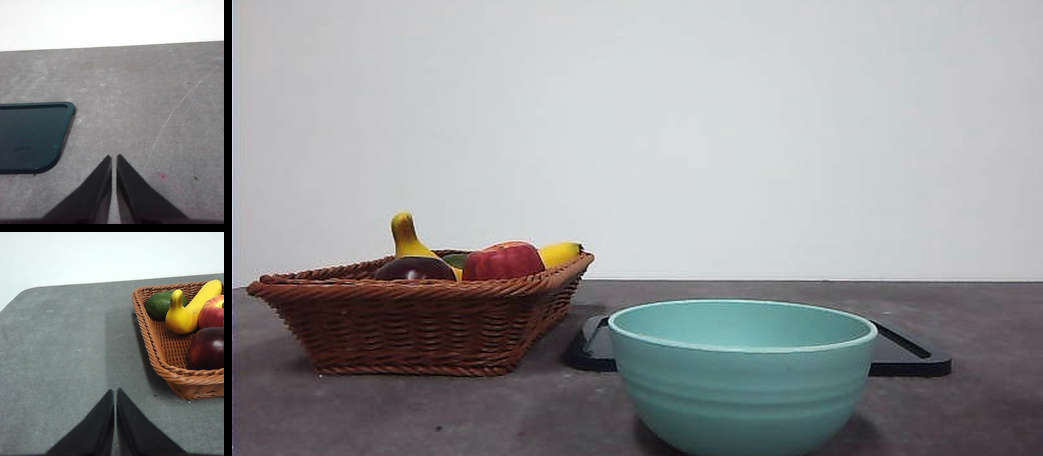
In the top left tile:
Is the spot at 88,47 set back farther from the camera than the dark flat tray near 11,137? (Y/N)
Y

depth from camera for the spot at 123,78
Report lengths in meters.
~0.488 m

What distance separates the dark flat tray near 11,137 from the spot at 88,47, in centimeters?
~45.4 cm

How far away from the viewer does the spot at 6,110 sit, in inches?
~15.4 in

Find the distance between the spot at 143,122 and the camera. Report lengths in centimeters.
~34.2 cm

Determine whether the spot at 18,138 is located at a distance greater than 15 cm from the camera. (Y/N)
Y

